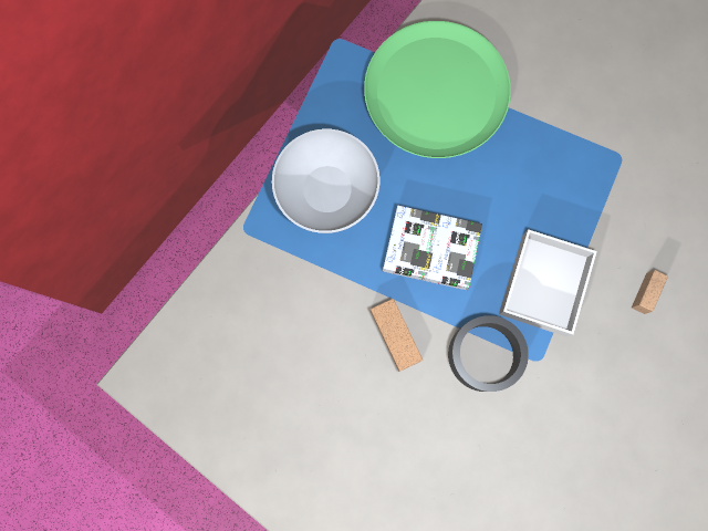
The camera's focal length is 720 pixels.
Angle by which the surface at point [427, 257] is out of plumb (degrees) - 90°
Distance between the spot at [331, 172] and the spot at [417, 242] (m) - 0.157 meters
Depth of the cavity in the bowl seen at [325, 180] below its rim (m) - 0.041 meters
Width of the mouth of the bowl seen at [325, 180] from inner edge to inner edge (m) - 0.136 meters
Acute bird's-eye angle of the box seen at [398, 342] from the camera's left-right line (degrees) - 65°
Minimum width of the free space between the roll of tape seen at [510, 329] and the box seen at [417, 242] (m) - 0.041 meters
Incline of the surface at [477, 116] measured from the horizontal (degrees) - 0°
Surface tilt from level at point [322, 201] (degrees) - 0°
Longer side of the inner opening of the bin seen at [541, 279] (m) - 0.108 meters
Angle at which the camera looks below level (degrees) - 80°
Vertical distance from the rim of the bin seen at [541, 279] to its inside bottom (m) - 0.030 meters
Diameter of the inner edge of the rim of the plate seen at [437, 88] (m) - 0.199 meters
